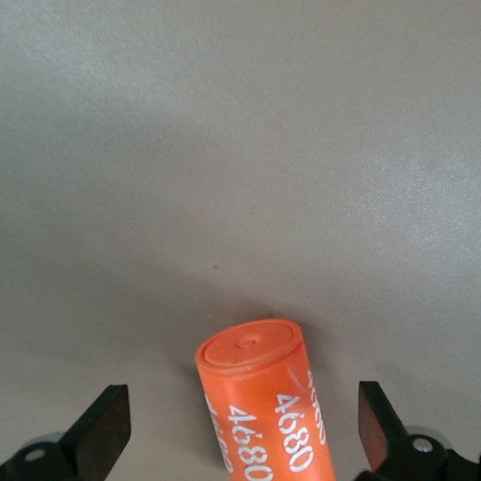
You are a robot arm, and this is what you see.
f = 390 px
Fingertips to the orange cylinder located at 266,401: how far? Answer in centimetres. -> 2.1
